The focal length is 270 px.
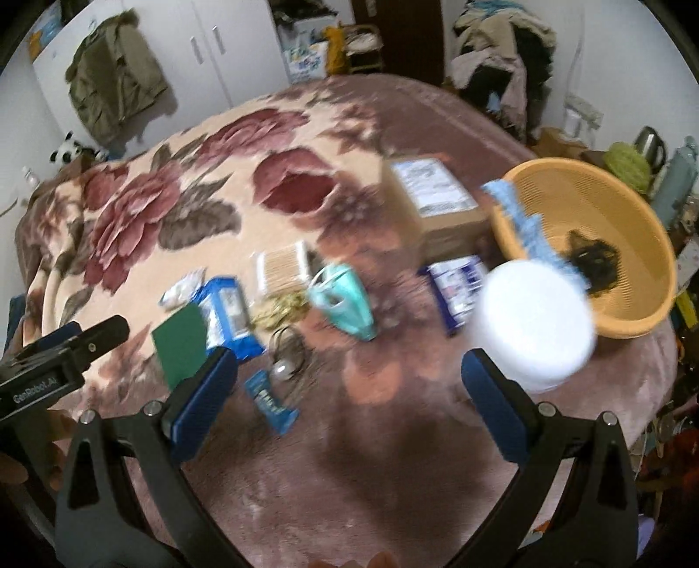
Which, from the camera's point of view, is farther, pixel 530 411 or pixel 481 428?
pixel 481 428

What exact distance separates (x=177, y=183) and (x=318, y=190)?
0.475m

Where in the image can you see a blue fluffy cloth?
(529, 227)

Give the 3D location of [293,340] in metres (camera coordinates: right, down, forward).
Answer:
(-0.063, 0.074, 0.313)

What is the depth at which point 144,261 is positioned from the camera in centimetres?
49.3

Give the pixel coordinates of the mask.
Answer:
(345,297)

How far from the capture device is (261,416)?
0.270 m

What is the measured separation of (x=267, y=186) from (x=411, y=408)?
463 mm

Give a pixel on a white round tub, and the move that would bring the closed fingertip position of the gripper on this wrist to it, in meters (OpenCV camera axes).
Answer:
[533, 323], offset (0.117, -0.008, 0.008)

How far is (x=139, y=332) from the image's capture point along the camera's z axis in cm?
36.9

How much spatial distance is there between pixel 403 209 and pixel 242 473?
37.9 cm

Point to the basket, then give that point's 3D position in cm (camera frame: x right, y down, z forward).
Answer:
[568,184], at (33.5, -14.2, 28.1)

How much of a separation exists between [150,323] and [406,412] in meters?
0.426

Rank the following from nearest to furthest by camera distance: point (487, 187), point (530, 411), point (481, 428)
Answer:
1. point (530, 411)
2. point (481, 428)
3. point (487, 187)

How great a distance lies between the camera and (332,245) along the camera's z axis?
38.5 cm

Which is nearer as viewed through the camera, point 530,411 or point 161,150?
point 530,411

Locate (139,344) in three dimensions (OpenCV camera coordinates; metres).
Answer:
(-0.354, 0.113, 0.351)

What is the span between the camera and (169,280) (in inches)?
16.90

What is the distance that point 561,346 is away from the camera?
12.3cm

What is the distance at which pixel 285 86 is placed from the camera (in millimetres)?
1322

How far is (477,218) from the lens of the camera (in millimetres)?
289
